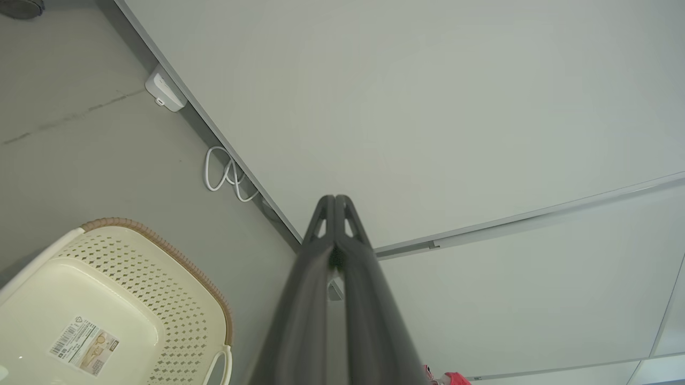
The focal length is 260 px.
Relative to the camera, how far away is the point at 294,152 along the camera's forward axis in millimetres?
717

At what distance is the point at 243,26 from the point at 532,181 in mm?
821

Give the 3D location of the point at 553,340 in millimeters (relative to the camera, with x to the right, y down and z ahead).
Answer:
(962, 715, 1144)

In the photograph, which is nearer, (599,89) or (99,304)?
(99,304)

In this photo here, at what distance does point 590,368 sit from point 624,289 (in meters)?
0.564

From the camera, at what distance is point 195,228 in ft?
2.064

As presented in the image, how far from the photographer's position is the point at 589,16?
1.573 feet

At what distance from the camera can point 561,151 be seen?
2.131 feet

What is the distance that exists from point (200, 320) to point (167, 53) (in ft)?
1.908

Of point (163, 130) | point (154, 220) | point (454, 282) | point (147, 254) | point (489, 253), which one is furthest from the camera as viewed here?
point (454, 282)

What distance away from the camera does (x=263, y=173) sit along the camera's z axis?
77.0 cm

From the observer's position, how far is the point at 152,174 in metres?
0.569

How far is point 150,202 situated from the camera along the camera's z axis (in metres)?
0.547

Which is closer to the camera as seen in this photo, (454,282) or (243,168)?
(243,168)

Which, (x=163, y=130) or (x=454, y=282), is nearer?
(x=163, y=130)

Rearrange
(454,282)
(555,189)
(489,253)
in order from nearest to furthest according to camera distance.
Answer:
(555,189), (489,253), (454,282)

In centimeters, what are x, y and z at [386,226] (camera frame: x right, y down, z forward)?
(14.3, 13.8, 85.5)

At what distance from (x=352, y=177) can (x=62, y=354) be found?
65.0 cm

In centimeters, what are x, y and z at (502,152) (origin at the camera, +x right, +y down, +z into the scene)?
(41.4, -8.2, 66.9)

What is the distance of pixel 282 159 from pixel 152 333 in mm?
474

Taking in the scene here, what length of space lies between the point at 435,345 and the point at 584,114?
1191 millimetres

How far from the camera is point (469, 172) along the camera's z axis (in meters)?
0.713

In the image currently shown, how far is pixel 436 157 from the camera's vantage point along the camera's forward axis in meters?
0.693
